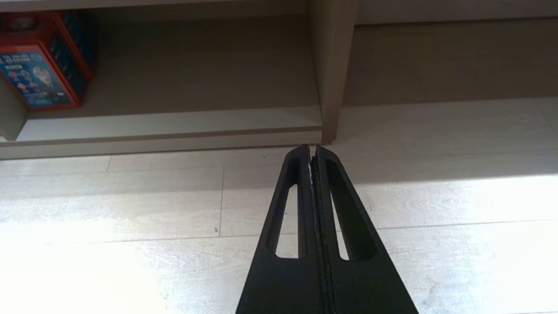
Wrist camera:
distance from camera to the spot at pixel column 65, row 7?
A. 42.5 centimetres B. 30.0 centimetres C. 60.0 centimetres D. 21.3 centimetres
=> C
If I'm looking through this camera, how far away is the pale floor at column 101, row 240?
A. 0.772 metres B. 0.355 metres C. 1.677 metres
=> A
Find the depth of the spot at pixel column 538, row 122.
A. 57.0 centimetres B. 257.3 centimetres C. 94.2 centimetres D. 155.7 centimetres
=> C
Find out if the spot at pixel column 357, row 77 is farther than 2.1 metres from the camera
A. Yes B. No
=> B
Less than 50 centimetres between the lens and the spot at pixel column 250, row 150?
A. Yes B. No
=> B
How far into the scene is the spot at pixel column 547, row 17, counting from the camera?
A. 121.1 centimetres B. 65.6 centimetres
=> A
